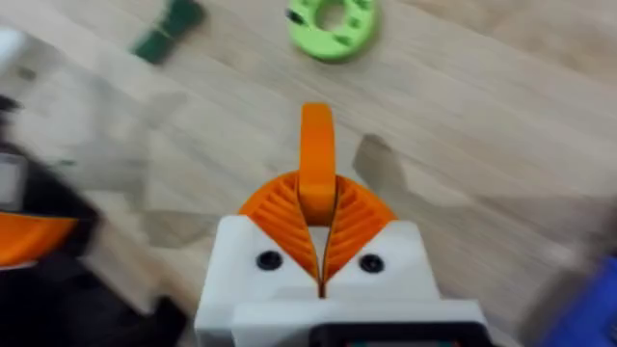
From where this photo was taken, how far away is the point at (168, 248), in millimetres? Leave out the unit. 418
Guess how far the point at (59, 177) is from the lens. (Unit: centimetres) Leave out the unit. 47.9
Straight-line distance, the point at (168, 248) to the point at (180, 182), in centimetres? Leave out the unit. 7.9
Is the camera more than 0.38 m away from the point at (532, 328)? No.
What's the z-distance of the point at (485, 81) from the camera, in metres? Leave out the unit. 0.326
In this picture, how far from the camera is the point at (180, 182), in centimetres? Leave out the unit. 41.8
